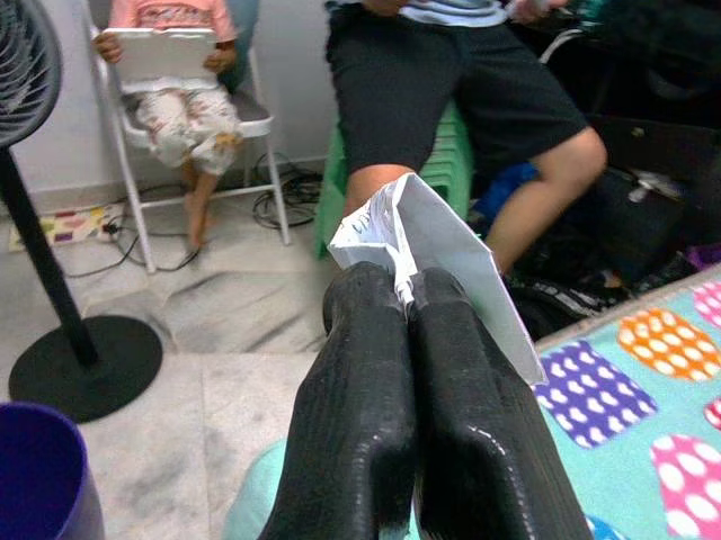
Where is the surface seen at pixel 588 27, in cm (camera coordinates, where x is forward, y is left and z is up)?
(101.8, -51.0, 53.3)

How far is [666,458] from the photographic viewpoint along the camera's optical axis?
17.51 inches

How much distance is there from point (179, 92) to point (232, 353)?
656 mm

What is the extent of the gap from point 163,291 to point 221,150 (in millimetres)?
413

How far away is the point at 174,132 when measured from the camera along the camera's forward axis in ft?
3.494

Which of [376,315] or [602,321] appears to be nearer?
[376,315]

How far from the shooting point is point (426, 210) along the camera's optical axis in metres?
0.111

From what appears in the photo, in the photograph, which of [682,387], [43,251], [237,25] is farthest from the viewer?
[237,25]

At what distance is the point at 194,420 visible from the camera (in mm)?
945

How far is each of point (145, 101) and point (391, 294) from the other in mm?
1212

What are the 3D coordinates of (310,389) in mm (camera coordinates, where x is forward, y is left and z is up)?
(64, 7, -17)

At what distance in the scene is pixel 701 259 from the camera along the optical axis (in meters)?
1.051

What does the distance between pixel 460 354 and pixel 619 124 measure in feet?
3.706

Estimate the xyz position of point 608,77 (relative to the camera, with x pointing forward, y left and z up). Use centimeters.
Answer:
(100.1, -54.6, 41.6)

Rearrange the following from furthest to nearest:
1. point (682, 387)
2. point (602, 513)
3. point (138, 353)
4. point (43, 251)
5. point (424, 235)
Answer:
point (138, 353)
point (43, 251)
point (682, 387)
point (602, 513)
point (424, 235)

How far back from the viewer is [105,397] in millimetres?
948

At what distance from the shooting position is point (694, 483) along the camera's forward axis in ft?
1.407

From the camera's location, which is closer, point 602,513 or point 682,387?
point 602,513

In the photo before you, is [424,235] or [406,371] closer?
[406,371]

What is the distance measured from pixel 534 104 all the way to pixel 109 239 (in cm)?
121.6

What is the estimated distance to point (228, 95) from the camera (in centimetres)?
119.7

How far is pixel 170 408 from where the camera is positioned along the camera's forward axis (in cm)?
95.8

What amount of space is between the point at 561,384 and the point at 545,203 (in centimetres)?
61.3
